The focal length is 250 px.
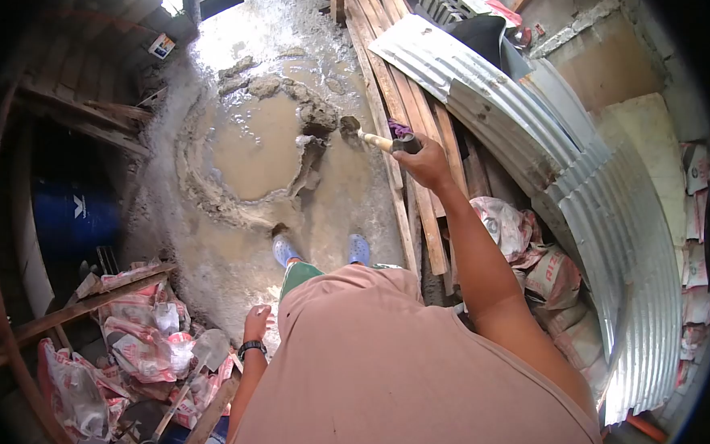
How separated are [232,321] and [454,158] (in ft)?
5.677

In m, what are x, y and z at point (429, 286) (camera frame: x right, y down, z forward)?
(0.474, 0.401, 1.493)

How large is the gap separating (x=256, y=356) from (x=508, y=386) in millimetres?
509

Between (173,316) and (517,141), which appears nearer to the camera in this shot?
(517,141)

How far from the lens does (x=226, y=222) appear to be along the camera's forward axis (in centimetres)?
139.9

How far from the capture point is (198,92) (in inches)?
54.39

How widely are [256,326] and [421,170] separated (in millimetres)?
531

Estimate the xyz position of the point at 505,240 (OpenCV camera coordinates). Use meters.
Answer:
(0.903, 0.099, 1.289)

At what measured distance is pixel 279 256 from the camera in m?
1.344

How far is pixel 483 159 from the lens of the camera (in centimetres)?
149.6

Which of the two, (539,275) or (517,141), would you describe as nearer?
(517,141)

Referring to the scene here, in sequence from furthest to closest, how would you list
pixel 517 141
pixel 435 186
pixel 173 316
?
pixel 173 316 → pixel 517 141 → pixel 435 186

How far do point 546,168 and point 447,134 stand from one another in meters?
0.638

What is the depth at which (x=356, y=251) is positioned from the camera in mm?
1377

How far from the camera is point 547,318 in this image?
1234 mm

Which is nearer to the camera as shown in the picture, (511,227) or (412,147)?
(412,147)

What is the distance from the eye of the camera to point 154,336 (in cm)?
102.3

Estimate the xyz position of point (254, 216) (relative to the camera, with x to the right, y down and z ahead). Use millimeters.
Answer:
(-584, -39, 1360)

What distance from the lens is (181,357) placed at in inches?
44.89

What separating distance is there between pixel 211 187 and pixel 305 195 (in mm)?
584

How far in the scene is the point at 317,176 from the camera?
56.29 inches

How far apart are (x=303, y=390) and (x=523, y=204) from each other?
1780mm

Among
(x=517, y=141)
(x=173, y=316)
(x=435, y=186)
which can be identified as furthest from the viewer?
(x=173, y=316)
